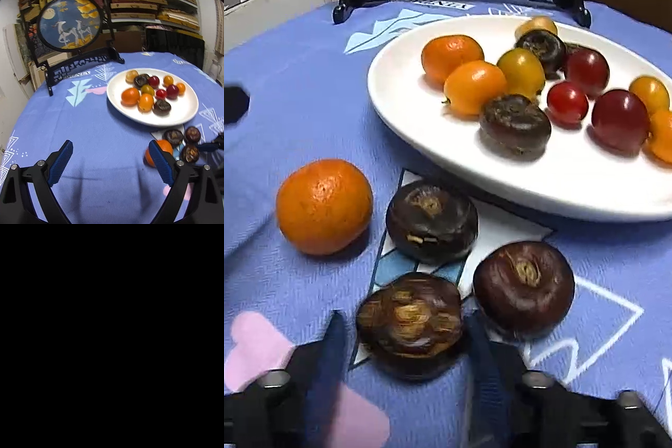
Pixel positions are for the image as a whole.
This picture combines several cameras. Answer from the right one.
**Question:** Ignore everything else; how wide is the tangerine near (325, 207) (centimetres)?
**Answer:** 4.4 centimetres, roughly.

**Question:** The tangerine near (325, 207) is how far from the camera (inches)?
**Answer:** I'd estimate 5.0 inches.

